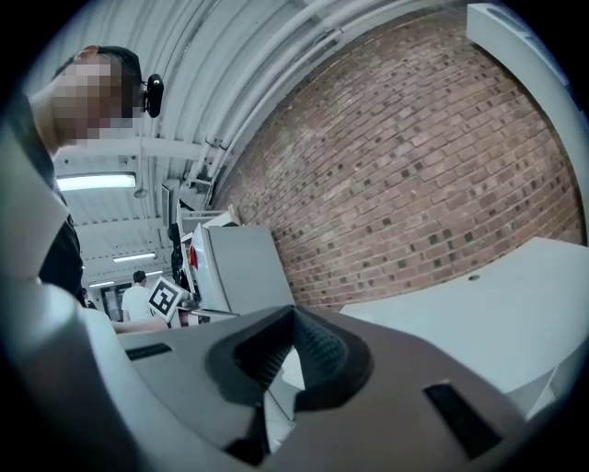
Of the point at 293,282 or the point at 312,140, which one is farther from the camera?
the point at 293,282

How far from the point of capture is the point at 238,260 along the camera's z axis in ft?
2.75

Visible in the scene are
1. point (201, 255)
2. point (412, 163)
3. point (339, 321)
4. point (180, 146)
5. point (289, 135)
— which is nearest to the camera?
point (339, 321)

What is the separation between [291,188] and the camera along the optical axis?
3.393ft

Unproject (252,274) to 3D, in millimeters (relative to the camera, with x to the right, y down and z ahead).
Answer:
(-286, 254, 873)

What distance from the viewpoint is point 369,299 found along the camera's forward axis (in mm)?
728

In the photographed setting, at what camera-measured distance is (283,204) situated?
1.10 meters

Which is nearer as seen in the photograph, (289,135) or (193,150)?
(289,135)

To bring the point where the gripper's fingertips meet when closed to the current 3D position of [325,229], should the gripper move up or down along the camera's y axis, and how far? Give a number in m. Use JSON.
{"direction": "up", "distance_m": 0.094}

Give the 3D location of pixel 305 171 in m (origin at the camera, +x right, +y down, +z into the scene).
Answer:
(0.063, -0.461, 0.940)

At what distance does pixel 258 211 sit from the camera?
52.31 inches

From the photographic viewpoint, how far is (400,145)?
54.4 cm

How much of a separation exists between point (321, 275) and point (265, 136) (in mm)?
1353

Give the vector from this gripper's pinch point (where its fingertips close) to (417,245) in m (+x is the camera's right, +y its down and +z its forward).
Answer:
(0.605, -0.003, 0.452)

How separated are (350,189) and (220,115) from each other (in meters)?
1.29

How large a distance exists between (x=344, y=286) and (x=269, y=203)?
904 millimetres

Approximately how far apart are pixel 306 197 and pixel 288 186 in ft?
0.67

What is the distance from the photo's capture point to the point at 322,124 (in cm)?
80.6

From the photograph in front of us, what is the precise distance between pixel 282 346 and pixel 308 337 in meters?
0.03

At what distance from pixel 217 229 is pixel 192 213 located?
699 mm

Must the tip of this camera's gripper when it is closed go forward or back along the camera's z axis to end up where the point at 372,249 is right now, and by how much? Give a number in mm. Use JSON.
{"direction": "forward", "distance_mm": 602}

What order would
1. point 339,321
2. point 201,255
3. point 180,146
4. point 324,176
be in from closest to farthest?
point 339,321, point 201,255, point 324,176, point 180,146

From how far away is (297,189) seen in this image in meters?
1.00

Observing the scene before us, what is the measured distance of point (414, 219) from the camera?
55.9cm

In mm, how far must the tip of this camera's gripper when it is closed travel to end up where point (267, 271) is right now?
902

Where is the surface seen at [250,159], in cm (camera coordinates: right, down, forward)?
(-49.3, -83.0, 136.0)
